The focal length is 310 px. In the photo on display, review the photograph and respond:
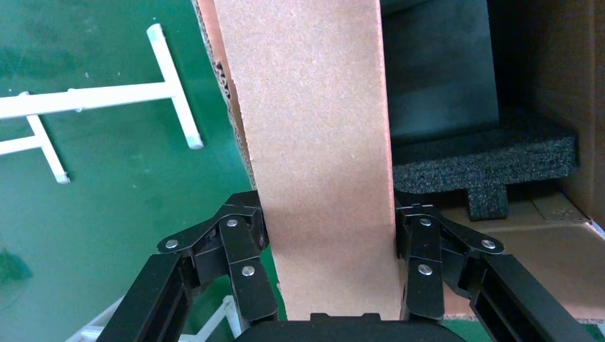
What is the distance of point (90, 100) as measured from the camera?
31.45 inches

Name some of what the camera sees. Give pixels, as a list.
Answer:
- small cardboard box (314, 142)

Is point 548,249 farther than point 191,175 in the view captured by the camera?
No

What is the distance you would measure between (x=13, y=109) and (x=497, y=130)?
2.988ft

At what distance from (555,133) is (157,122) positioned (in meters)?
1.151

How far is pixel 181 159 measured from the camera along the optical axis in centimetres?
116.8

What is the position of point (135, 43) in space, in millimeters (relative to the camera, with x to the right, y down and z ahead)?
(-567, -443, 1039)

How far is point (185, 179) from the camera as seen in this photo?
1.197m

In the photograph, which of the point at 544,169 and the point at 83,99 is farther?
the point at 83,99

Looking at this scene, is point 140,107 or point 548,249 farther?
point 140,107

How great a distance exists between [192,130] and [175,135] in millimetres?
91

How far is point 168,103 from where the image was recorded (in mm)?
1092

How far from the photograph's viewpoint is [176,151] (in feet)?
3.810

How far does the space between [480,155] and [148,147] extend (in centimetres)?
117.6

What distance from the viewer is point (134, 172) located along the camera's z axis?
4.169 feet

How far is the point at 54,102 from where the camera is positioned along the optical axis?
2.393ft

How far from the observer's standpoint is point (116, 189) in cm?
134.0

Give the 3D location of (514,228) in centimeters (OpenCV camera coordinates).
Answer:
(22.8, 5.8, 33.3)
